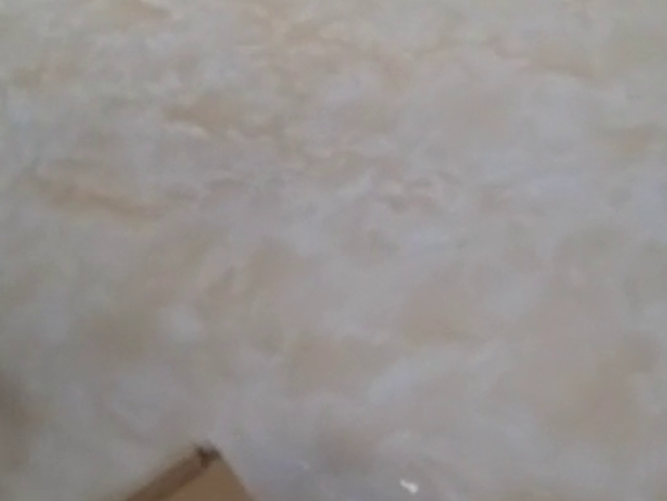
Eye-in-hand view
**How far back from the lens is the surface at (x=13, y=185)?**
0.368m.

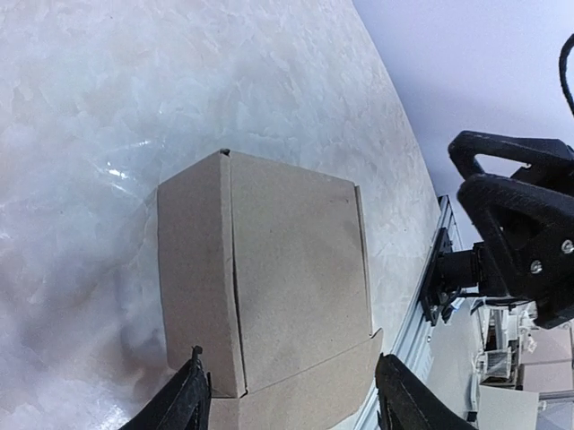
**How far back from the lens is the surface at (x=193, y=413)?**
0.079m.

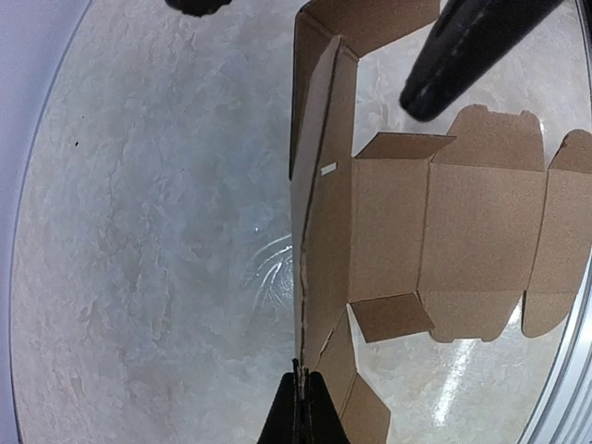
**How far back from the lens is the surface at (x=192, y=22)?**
0.324m.

